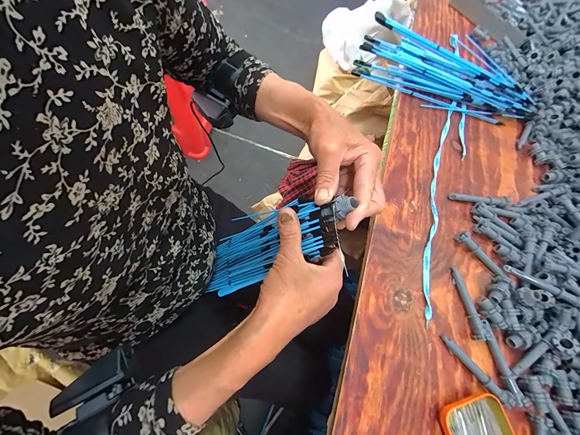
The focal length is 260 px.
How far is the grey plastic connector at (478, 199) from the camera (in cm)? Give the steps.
Opposite edges: (448, 197), (509, 202)
Physical size ≈ 9.9 cm
Apparent size = √((509 − 448)² + (202 − 197)²) = 61 px
Depth = focal length × physical size ÷ apparent size = 260 × 9.9 ÷ 61 = 42.2 cm
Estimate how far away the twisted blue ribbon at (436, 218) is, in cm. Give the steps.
Opposite edges: (465, 113), (424, 315)
Physical size ≈ 32.8 cm
Apparent size = √((465 − 424)² + (315 − 113)²) = 206 px
Depth = focal length × physical size ÷ apparent size = 260 × 32.8 ÷ 206 = 41.4 cm
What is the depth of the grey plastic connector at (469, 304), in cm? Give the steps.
Opposite edges: (455, 267), (481, 340)
Physical size ≈ 10.3 cm
Apparent size = √((481 − 455)² + (340 − 267)²) = 77 px
Depth = focal length × physical size ÷ apparent size = 260 × 10.3 ÷ 77 = 34.8 cm
